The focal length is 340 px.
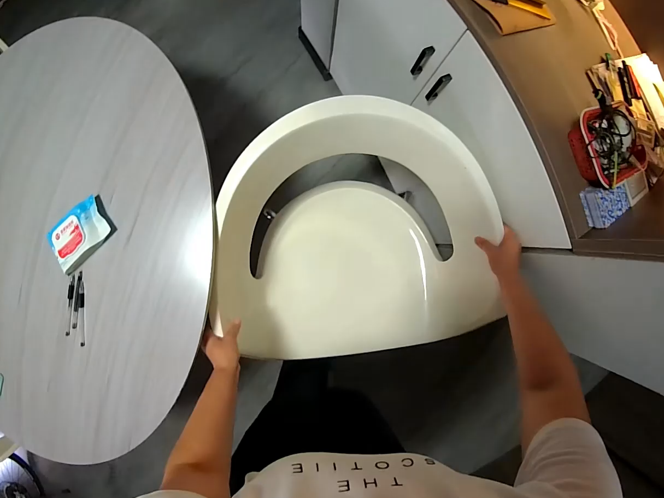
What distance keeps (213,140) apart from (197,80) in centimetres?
30.0

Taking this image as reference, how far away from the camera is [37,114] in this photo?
493mm

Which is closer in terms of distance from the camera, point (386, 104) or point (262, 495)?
point (262, 495)

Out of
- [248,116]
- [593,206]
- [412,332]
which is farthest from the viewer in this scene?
[248,116]

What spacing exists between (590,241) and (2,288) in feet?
3.85

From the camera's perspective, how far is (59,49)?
482 mm

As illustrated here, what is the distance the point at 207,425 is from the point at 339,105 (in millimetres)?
570

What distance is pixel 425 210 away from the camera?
1.05 meters

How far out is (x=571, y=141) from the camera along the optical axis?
1.319ft

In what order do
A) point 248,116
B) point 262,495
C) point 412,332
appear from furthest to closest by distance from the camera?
point 248,116, point 412,332, point 262,495

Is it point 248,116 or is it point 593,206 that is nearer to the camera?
point 593,206

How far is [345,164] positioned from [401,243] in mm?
582

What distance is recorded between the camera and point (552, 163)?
40.7 cm

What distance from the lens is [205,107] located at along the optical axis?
1273mm

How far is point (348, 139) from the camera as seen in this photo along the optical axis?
61.5 cm

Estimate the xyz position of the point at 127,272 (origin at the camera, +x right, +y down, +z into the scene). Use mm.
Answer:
(-371, 41, 528)

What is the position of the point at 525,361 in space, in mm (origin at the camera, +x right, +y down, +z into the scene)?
(281, 157, 404)

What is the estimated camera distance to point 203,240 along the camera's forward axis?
0.54m

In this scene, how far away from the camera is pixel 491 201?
1.862 ft

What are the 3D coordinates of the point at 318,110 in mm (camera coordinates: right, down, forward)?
(-22, -246, 559)

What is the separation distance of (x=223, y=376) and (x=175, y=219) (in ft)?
0.93

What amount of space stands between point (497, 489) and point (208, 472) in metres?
0.34
